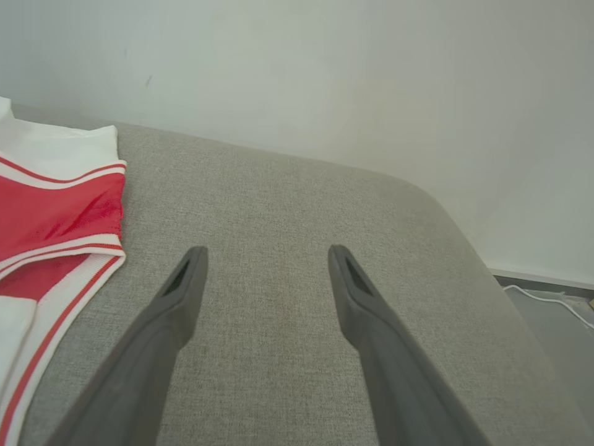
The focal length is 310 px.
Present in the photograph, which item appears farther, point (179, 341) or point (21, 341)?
point (21, 341)

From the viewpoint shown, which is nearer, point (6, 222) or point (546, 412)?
point (6, 222)

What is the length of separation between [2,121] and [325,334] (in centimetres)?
31.1

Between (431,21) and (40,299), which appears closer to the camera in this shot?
(40,299)

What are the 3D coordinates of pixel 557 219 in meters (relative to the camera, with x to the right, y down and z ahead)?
(0.623, -0.008, 0.751)

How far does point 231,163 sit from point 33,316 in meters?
0.225

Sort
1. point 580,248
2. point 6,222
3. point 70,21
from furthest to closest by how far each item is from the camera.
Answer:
1. point 580,248
2. point 70,21
3. point 6,222

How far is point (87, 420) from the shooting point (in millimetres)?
54

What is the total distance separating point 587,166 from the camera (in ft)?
2.152

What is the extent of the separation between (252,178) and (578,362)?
935 millimetres

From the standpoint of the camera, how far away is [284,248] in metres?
0.243

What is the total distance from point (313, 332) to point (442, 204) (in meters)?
0.590

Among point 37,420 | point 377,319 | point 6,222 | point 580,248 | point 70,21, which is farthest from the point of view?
point 580,248

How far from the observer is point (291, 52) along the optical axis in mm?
460

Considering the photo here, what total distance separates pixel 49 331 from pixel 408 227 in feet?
1.031

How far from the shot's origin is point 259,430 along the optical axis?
0.483 feet

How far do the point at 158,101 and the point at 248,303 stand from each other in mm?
433

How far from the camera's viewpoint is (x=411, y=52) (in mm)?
478

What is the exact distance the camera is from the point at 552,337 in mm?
788

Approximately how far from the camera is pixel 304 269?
232mm

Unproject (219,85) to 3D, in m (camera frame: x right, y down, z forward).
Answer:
(-0.125, -0.221, 0.480)

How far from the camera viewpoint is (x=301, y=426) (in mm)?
155

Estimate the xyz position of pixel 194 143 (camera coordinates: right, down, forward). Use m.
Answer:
(-0.120, -0.093, 0.349)
